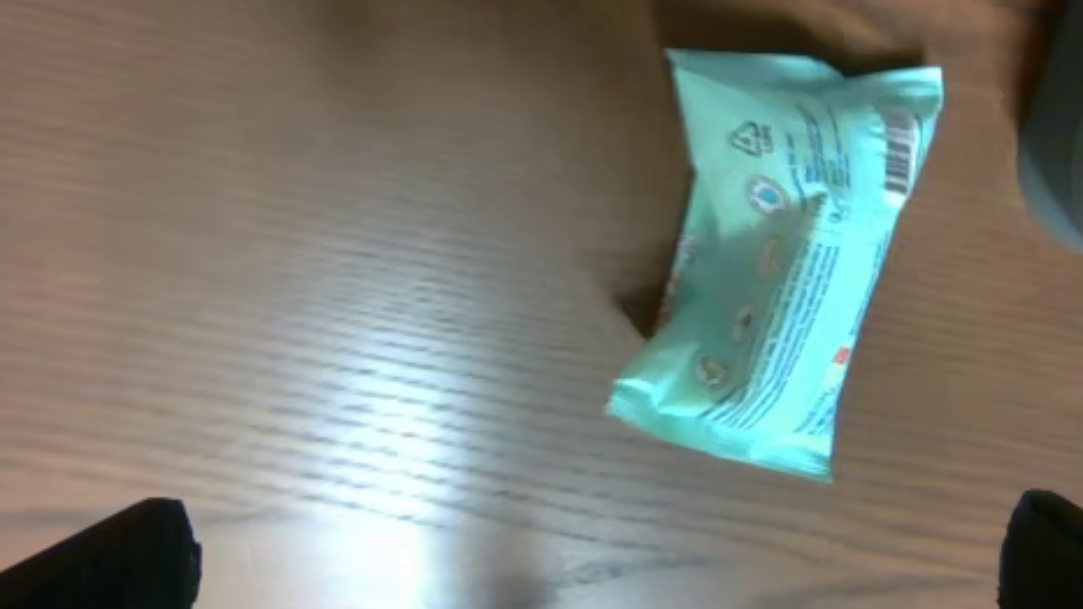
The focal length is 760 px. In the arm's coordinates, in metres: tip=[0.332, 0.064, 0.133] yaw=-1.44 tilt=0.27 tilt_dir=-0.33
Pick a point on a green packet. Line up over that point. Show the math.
Green packet: at (812, 138)
Going straight down, the gripper lands at: (491, 289)
Offset right in the picture ~ 0.081 m
Offset up in the picture ~ 0.049 m
Picture right, in the arm's axes = (cos(yaw), sin(yaw)) = (cos(-1.44), sin(-1.44)) = (0.130, -0.991)
Picture up, in the arm's axes = (-sin(yaw), cos(yaw)) = (0.991, 0.130)
Move = offset right * picture right + offset up * picture up = 0.081 * (0.130, -0.991) + 0.049 * (0.991, 0.130) = (0.059, -0.074) m
Goal = tip + move = (0.332, 0.064) + (0.059, -0.074) = (0.391, -0.010) m
Length of the move = sqrt(0.059**2 + (-0.074)**2) = 0.095 m
Already lined up (within 0.02 m)? 0.095 >= 0.02, so no
